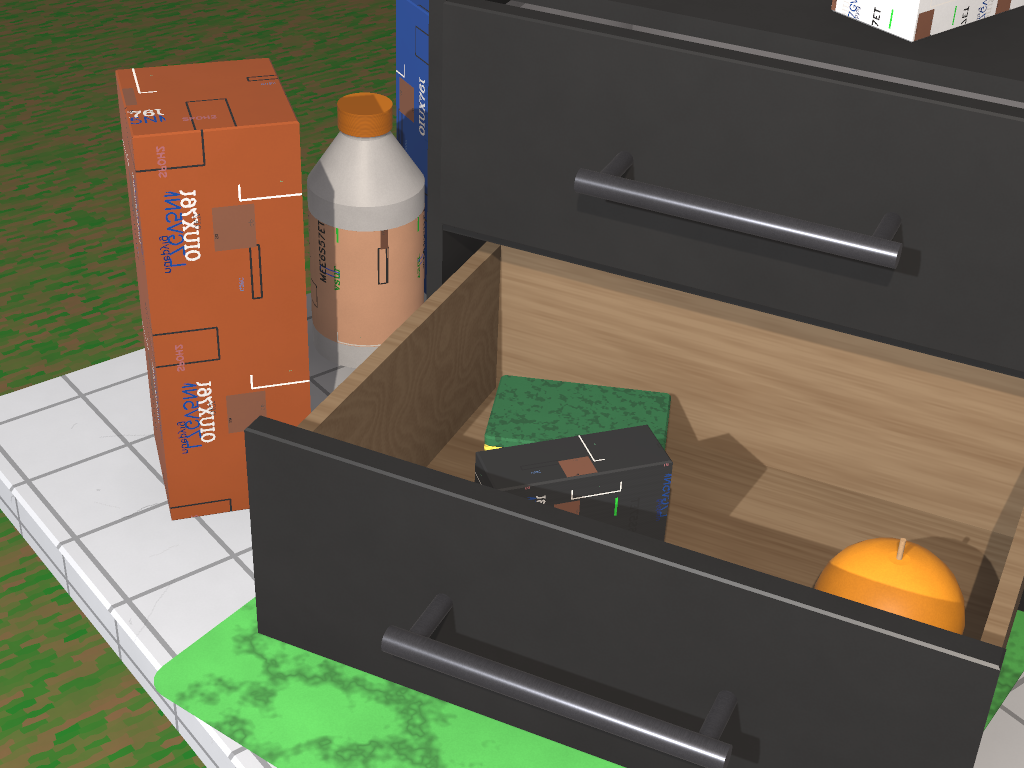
Can you tell if the bottle seen at (364, 233) is more than 400 millimetres away from the camera?
Answer:
yes
Guess how far the box seen at (216, 266) is from the lens. In millimeters, please.
Answer:
731 millimetres
What's the range from the camera to the surface at (121, 316)? In millimeters, please.
Answer:
2336 millimetres
